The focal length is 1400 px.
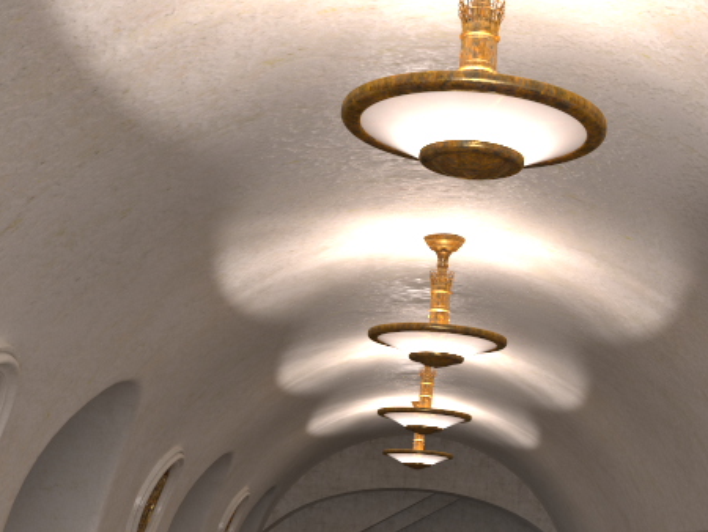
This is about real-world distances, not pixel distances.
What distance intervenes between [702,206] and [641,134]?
758 millimetres

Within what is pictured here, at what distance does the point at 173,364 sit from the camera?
11.0 meters

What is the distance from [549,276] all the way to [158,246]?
349 centimetres

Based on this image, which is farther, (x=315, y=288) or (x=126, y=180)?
(x=315, y=288)

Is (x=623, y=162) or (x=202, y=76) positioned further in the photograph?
(x=623, y=162)

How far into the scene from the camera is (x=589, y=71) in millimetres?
6634

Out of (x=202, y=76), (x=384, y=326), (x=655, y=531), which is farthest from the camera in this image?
(x=655, y=531)

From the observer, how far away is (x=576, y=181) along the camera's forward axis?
27.2ft

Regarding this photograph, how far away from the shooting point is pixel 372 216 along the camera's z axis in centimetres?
956

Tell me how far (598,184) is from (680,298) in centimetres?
156

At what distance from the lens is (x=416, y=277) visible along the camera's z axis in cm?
1157

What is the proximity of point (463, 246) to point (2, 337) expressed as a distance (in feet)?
13.0

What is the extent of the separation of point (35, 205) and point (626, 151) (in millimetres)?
3055

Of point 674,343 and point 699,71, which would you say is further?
point 674,343

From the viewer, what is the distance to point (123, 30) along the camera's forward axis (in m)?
5.71

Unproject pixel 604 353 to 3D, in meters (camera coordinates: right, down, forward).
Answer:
(2.20, 0.76, 12.12)

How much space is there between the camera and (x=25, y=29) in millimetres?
5291

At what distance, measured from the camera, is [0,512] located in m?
8.84

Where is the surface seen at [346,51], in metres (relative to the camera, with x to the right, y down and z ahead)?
(-0.02, -0.99, 6.62)

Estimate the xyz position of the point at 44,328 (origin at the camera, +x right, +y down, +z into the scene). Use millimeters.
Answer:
(-1713, 356, 8006)

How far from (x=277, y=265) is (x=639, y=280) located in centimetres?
260

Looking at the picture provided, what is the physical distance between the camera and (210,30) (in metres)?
6.03

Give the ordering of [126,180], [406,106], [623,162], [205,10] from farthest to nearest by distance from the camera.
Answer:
[623,162], [126,180], [205,10], [406,106]
